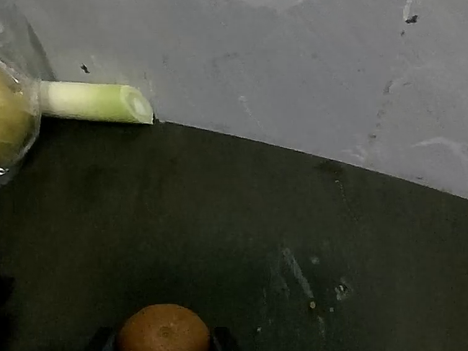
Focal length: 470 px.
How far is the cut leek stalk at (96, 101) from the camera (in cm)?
24.7
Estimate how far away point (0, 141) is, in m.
0.213
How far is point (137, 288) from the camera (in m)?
0.196
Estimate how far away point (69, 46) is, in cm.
23.2
